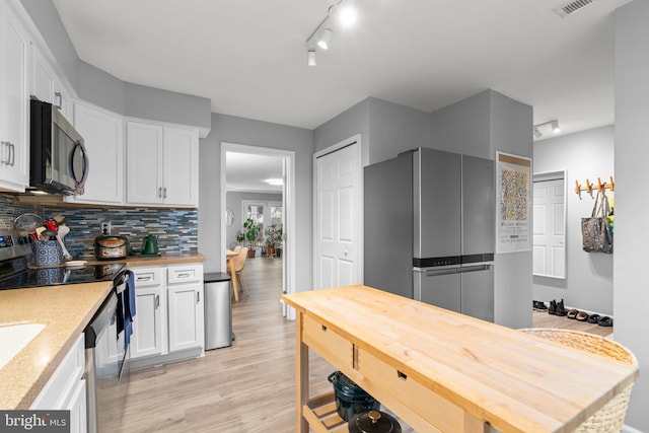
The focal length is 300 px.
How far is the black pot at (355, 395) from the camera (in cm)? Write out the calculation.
Opposite edges: (331, 372), (379, 410)
Physical size: about 29.5 cm
Size in the image = sqrt((379 - 331)^2 + (410 - 372)^2) = 61 px
Distance = focal length * physical size / size in the image = 300 * 29.5 / 61 = 145.1 cm
